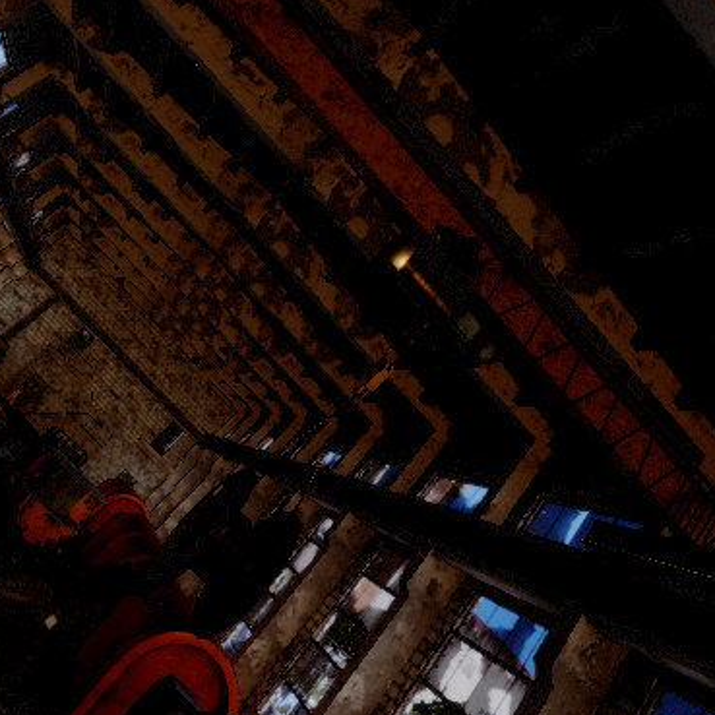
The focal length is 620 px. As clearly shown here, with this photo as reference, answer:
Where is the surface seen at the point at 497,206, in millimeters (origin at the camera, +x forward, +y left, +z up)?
(10115, -2268, 2527)

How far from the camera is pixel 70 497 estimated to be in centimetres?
1207

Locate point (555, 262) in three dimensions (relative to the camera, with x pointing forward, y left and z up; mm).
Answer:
(10513, -3281, 1649)

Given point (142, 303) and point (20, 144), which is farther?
point (142, 303)

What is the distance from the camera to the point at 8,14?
1516 cm

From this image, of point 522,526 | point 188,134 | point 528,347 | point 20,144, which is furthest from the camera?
point 20,144

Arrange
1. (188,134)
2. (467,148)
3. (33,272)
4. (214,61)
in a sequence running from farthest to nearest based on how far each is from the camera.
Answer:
(33,272) → (188,134) → (214,61) → (467,148)

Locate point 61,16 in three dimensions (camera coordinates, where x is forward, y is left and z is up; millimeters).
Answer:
(15809, 8368, 9595)

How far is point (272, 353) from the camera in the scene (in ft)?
88.6

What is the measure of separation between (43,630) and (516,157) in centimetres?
1008

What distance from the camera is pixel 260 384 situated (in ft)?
118

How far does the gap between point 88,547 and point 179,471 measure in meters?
21.4

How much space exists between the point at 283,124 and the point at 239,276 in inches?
367

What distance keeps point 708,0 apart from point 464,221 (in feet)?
12.1

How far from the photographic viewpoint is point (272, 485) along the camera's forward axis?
87.8 feet

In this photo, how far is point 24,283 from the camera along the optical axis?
39164 mm

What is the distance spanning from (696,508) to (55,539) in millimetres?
15949

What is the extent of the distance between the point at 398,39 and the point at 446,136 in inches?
69.7

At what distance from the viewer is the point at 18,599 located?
8.98 metres

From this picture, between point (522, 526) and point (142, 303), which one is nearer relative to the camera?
point (522, 526)

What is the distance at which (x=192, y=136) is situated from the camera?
17061mm

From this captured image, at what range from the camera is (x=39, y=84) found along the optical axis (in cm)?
1970

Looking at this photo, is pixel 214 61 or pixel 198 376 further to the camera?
pixel 198 376
